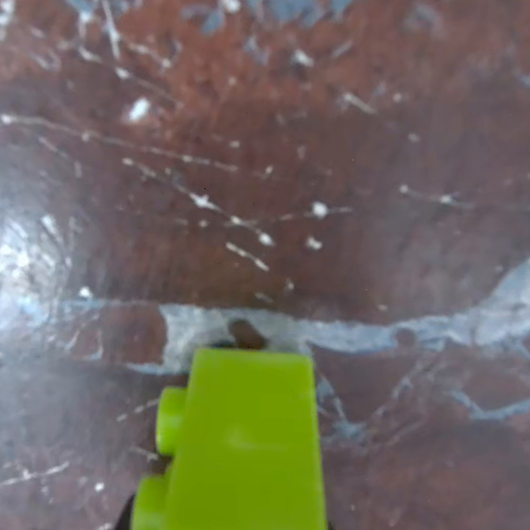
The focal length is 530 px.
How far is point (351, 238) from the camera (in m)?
0.083
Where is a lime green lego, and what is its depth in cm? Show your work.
Position in the image: (227, 520)
Edge pixels: (132, 516), (325, 516)
Span in pixels = 325 - 132 = 193 px
Real span ≈ 2.6 cm
Depth = focal length * real span / span in pixels = 530 * 2.6 / 193 = 7.1 cm
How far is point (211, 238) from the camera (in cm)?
8.2
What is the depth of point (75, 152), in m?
0.075
